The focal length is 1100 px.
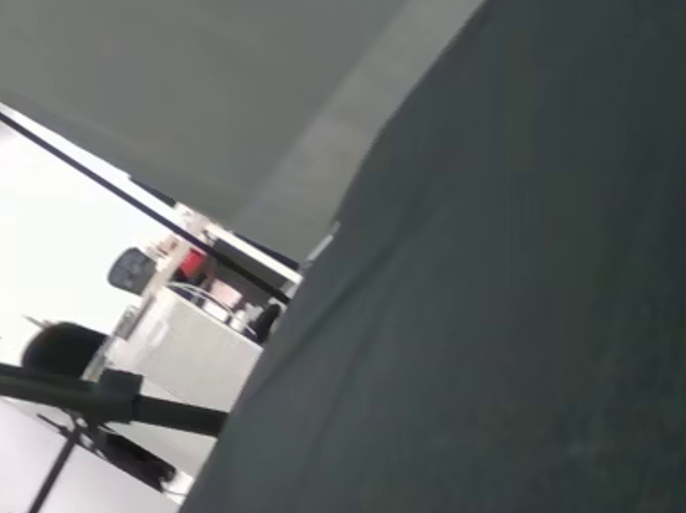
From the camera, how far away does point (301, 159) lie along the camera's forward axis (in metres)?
2.12

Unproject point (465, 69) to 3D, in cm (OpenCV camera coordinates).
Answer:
(8.2, -12.6, 73.4)

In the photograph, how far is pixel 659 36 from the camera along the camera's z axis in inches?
15.27

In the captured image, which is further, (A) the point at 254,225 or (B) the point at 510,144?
(A) the point at 254,225

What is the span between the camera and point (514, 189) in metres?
0.44

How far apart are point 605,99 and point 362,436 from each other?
15.5cm

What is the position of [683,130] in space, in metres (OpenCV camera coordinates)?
(0.097, -0.036, 0.313)

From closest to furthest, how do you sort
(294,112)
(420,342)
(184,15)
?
1. (420,342)
2. (184,15)
3. (294,112)

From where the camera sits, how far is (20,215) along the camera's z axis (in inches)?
270.13

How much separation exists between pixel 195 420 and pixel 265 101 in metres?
1.26

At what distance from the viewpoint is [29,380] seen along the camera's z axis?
32.09 inches

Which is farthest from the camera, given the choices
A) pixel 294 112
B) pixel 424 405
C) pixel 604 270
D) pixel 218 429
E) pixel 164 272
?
pixel 164 272

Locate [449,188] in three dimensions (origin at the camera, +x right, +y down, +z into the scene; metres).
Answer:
(0.054, -0.035, 0.552)

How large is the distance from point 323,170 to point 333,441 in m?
1.70

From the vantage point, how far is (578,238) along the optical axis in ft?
1.10

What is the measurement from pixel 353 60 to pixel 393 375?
151.5cm

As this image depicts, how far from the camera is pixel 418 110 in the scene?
81.8 cm

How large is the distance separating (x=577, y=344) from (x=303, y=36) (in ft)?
5.38

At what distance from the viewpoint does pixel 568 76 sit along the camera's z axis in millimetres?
475

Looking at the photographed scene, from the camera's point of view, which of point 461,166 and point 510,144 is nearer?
point 510,144

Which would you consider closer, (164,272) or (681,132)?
(681,132)

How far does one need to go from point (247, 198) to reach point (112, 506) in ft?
3.05

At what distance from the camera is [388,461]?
14.64 inches
